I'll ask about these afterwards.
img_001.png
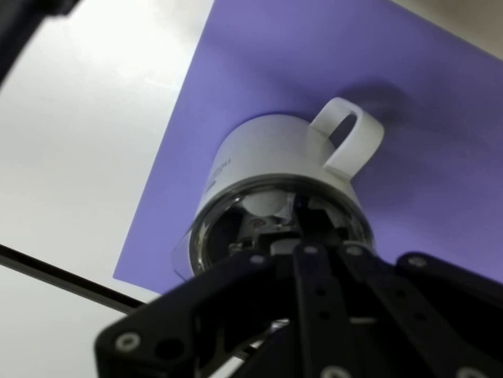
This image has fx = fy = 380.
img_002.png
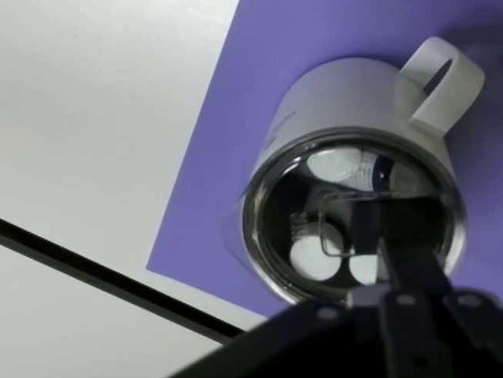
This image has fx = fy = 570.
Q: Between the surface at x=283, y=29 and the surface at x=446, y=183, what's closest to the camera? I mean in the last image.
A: the surface at x=446, y=183
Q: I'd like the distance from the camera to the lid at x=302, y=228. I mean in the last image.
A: 217 millimeters
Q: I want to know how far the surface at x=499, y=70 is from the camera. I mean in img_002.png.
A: 264 millimeters
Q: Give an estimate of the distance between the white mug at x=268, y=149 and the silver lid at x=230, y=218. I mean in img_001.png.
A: 39 millimeters
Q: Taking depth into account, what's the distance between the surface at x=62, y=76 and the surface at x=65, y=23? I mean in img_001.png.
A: 31 millimeters
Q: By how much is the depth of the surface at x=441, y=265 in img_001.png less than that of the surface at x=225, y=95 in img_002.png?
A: 178 millimeters
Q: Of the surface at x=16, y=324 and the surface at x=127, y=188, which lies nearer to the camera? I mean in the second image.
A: the surface at x=127, y=188
